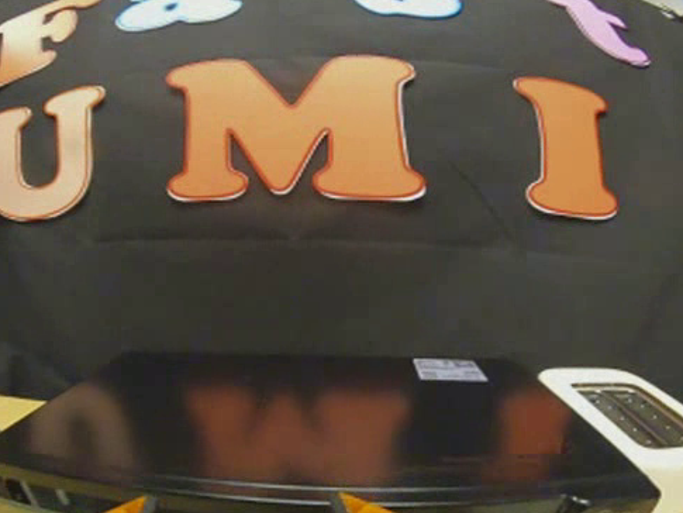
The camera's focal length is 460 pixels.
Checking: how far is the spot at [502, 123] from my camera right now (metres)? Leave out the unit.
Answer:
0.705
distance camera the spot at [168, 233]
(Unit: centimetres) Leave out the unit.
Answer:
72.4
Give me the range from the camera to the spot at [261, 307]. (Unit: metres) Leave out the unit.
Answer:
0.728
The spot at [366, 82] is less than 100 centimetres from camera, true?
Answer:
yes
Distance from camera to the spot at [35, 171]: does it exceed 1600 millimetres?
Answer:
no
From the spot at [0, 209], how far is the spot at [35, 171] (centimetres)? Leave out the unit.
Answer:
12.4
